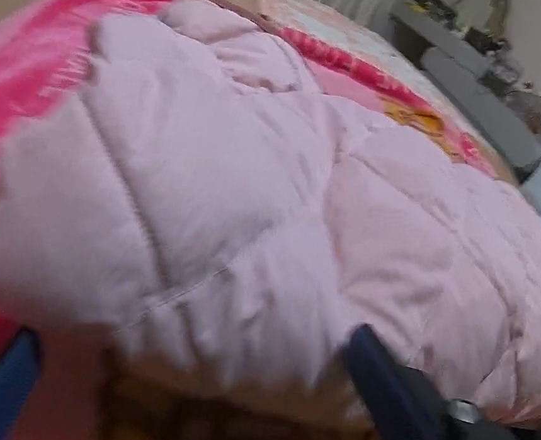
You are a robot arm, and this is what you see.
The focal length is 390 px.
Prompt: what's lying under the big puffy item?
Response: a brightly patterned cloth

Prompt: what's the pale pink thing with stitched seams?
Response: a padded, quilted item, probably a jacket

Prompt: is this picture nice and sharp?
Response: no, it's rather soft and blurry, especially around the edges.

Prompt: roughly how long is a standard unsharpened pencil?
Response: it's about 19 cm long, or around 7.5 inches.

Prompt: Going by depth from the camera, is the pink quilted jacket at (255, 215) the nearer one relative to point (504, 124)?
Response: yes

